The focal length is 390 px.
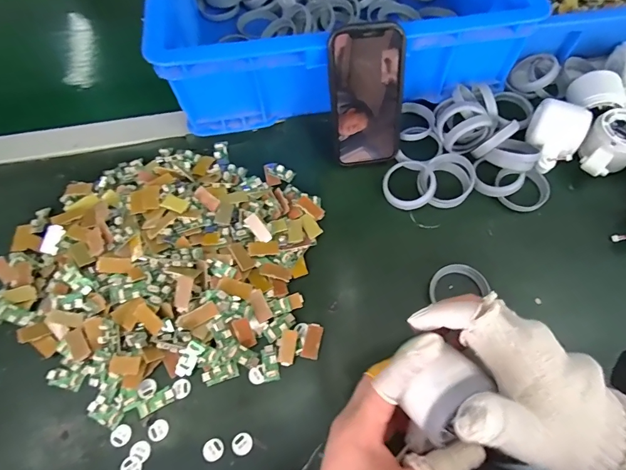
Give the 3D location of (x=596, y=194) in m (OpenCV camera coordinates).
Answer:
(0.323, -0.046, 0.426)

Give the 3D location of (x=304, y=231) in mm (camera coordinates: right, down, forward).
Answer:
(-8, -3, 423)

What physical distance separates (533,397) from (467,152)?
0.30 meters

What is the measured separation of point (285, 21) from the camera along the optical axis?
0.54 m

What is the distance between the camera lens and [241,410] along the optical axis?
36.1cm

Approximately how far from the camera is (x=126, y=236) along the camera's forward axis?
0.41 metres

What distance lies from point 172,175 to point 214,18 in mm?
309

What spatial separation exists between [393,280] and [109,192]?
33.9 centimetres

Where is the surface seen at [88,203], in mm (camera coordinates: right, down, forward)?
(-254, -36, 463)

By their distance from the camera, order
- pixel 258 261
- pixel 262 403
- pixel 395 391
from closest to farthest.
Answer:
pixel 395 391 → pixel 262 403 → pixel 258 261

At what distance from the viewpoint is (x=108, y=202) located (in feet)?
1.49

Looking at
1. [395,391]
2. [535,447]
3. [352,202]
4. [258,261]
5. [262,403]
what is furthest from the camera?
[352,202]

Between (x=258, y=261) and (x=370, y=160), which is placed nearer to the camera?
(x=258, y=261)

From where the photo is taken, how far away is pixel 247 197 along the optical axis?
1.466 ft

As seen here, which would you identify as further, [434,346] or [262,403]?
[262,403]

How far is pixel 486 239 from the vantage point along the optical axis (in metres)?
0.42

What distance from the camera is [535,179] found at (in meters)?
0.45

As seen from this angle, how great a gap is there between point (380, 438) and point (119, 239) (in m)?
0.31

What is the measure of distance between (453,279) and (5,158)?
570 millimetres

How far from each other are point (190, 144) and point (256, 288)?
217 mm

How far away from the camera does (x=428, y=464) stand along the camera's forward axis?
0.25 metres

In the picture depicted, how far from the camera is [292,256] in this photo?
0.41 m

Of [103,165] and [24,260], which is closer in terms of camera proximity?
[24,260]
